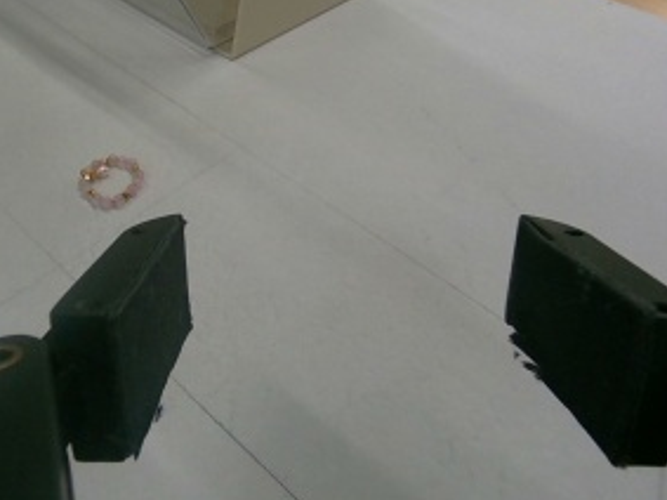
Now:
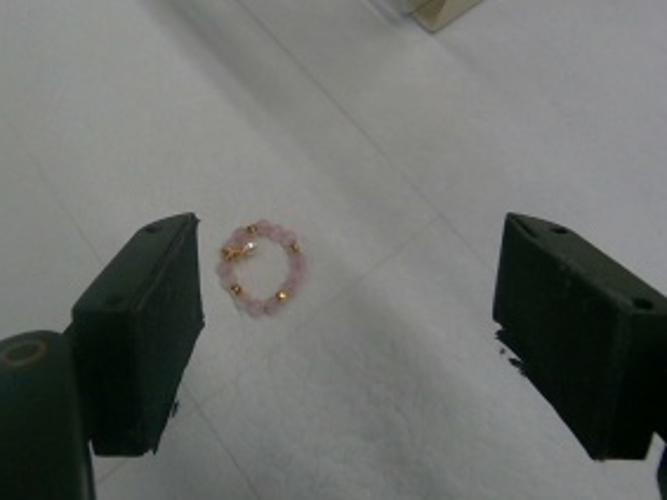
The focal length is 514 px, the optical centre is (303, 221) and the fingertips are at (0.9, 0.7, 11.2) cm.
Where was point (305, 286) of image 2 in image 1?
[144, 190]
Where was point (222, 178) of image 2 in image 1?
[82, 136]
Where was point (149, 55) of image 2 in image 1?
[29, 80]
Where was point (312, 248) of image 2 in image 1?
[149, 169]
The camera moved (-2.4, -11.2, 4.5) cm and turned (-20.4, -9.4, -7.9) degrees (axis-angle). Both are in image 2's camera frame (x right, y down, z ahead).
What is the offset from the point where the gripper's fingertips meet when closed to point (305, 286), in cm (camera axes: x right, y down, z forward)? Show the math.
Match in image 1: (144, 190)
Lens distortion: small
With the camera's turn undone = (144, 190) rotated by (20.4, 9.4, 7.9) degrees = (242, -19)
Parallax in y = -19 − 286 = -305 px
Pixels from centre = -19 − 221 = -240 px
Depth = (focal length × move down − pixels from centre × move ahead) ÷ parallax = (514 × (-11.2) − (-240) × 4.5) ÷ (-305) = (-5756.8 − (-1080)) ÷ (-305) = -4676.8 ÷ (-305) = 15.3 cm
Right of the camera = (x − centre x) × depth ÷ focal length = (305 − 303) × 15.3 ÷ 514 = 0.1 cm
Down from the camera = (y − centre y) × depth ÷ focal length = (286 − 221) × 15.3 ÷ 514 = 1.9 cm
From the fingertips = (right, down, depth) − fingertips = (0.1, 1.9, 15.3) − (0.9, 0.7, 11.2) = (-0.8, 1.2, 4.1) cm
Between the fingers? no
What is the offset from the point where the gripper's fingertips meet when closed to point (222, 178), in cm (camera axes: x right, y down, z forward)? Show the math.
Match in image 1: (82, 136)
Lens distortion: small
With the camera's turn undone = (82, 136) rotated by (20.4, 9.4, 7.9) degrees = (181, -90)
Parallax in y = -90 − 178 = -268 px
Pixels from centre = -90 − 221 = -311 px
Depth = (focal length × move down − pixels from centre × move ahead) ÷ parallax = (514 × (-11.2) − (-311) × 4.5) ÷ (-268) = (-5756.8 − (-1399.5)) ÷ (-268) = -4357.3 ÷ (-268) = 16.3 cm
Right of the camera = (x − centre x) × depth ÷ focal length = (222 − 303) × 16.3 ÷ 514 = -2.6 cm
Down from the camera = (y − centre y) × depth ÷ focal length = (178 − 221) × 16.3 ÷ 514 = -1.4 cm
From the fingertips = (right, down, depth) − fingertips = (-2.6, -1.4, 16.3) − (0.9, 0.7, 11.2) = (-3.5, -2.1, 5.1) cm
Between the fingers? no
